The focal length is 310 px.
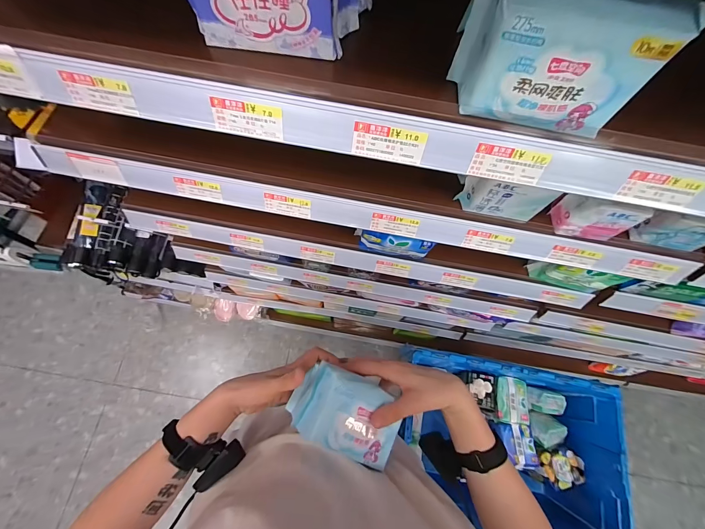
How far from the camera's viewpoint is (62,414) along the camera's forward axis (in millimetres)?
1595

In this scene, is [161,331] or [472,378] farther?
[161,331]

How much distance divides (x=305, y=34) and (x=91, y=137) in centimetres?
54.0

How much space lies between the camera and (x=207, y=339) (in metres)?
1.601

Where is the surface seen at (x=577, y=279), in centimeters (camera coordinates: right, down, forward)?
(38.4, 2.6, 52.2)

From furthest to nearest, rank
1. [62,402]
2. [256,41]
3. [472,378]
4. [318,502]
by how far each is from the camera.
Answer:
[62,402] → [472,378] → [318,502] → [256,41]

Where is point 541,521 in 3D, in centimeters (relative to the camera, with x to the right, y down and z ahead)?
(23.8, 32.3, 38.4)

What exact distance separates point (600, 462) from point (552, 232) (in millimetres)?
852

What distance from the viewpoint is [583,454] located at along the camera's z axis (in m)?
0.887

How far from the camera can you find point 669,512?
1.352 m

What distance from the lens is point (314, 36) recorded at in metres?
0.253

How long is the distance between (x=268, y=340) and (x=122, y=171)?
133.7cm

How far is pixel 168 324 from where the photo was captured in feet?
5.263

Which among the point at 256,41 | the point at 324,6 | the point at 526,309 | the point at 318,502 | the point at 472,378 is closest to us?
the point at 324,6

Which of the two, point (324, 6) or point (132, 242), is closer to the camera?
point (324, 6)

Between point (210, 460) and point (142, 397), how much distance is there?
1.480 meters

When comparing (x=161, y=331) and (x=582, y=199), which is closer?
(x=582, y=199)

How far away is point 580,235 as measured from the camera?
38.7cm

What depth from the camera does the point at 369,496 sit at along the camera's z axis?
0.311 metres

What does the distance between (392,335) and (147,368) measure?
1.271 m

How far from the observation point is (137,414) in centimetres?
152.1

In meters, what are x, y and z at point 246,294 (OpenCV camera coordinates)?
(-0.396, 0.111, 1.143)

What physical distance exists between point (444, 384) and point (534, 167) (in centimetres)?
28.4
